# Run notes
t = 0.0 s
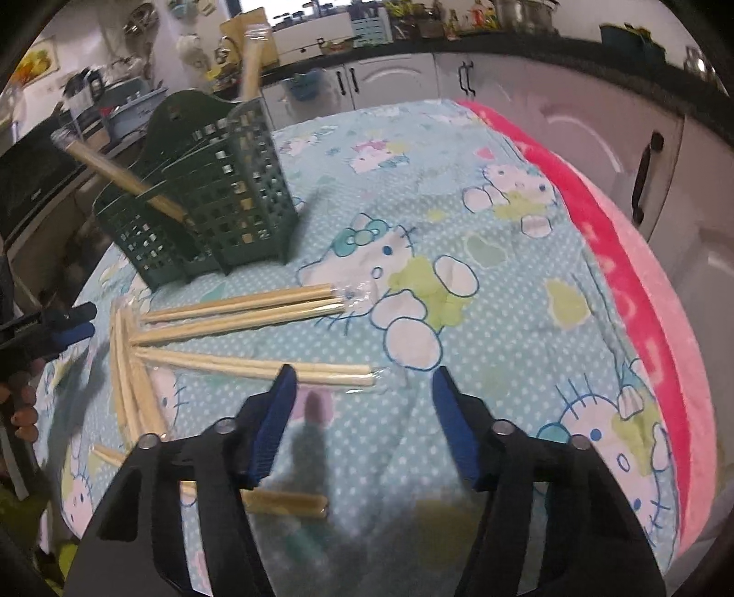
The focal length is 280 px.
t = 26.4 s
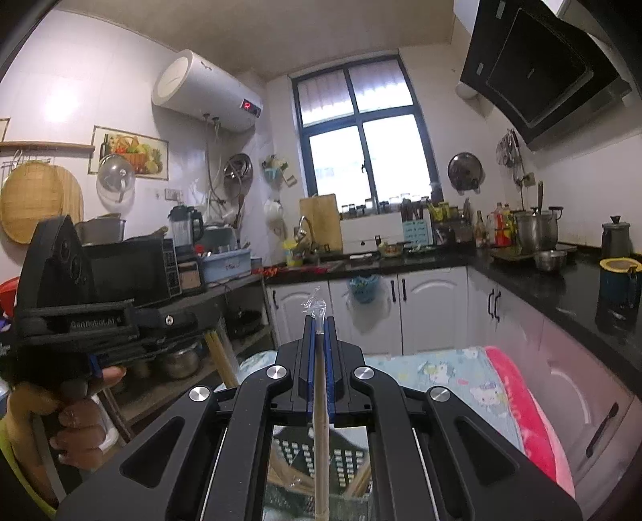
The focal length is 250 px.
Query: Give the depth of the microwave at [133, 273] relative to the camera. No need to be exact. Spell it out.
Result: seventy-five centimetres
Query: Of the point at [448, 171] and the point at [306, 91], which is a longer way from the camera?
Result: the point at [306, 91]
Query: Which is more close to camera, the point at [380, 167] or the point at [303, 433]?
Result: the point at [303, 433]
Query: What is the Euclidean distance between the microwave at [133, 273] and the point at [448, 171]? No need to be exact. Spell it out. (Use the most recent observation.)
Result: two hundred six centimetres
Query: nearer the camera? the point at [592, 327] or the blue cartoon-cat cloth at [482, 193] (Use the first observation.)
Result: the point at [592, 327]
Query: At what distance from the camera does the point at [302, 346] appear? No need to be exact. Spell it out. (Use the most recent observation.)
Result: ten centimetres
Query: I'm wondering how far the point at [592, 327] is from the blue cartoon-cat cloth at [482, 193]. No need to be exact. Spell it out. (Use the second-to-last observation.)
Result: fifteen centimetres
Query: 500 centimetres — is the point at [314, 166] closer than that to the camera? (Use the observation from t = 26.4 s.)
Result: yep
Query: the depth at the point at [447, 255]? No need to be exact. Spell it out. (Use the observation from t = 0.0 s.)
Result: eighteen centimetres
